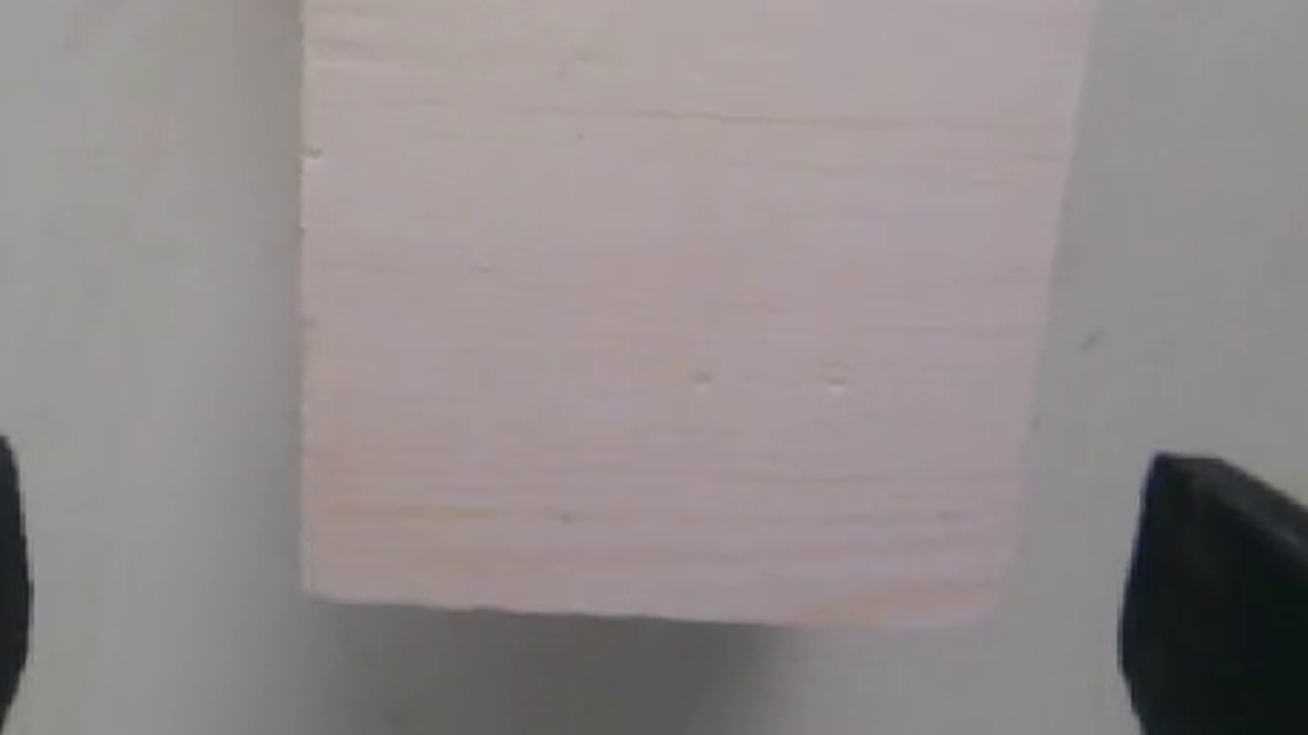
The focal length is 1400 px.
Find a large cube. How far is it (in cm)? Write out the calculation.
Location: (688, 169)
Edge pixels: (306, 233), (1049, 265)
Size in pixels = √((1049 - 306)² + (265 - 233)²) = 744 px
True size ≈ 7.9 cm
Distance = focal length × true size / size in pixels = 1400 × 7.9 / 744 = 14.9 cm
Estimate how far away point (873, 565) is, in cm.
15.8
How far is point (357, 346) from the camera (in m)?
0.152
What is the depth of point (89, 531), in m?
0.250
